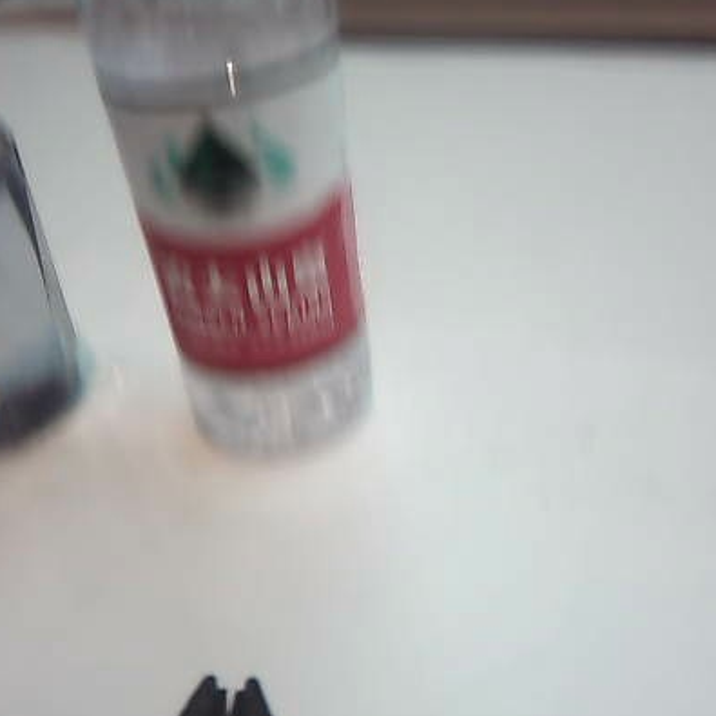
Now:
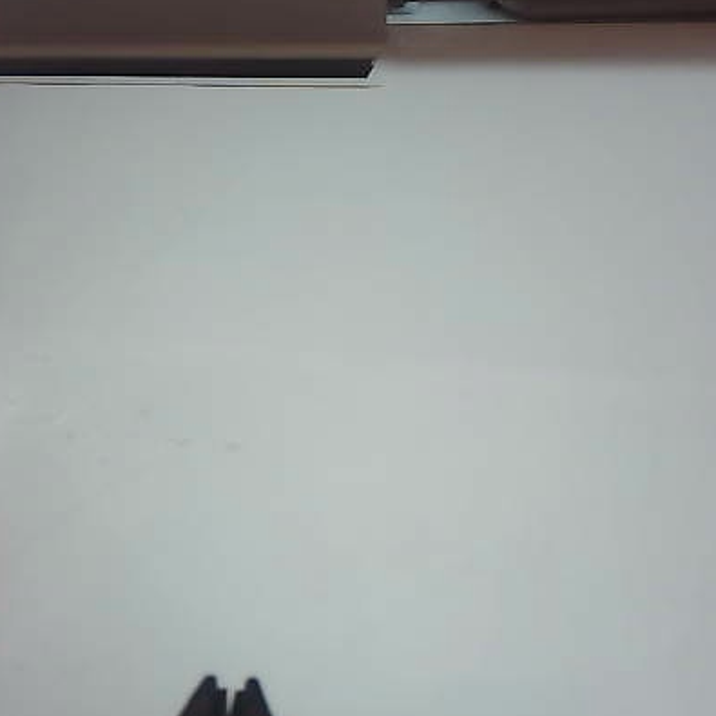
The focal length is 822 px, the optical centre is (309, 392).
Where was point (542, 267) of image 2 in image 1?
out of view
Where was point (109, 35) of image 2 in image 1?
out of view
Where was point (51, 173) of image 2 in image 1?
[412, 142]
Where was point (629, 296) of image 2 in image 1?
out of view
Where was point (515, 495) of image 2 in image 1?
out of view
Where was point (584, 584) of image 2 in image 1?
out of view
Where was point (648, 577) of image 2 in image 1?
out of view
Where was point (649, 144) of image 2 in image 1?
out of view
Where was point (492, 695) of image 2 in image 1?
out of view
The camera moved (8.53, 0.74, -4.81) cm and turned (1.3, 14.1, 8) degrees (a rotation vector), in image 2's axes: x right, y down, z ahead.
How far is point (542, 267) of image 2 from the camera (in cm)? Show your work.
Match in image 1: out of view, so can't triangulate
Estimated depth ~ 38.7 cm
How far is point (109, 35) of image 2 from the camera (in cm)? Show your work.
Match in image 1: out of view, so can't triangulate
Estimated depth ~ 72.8 cm
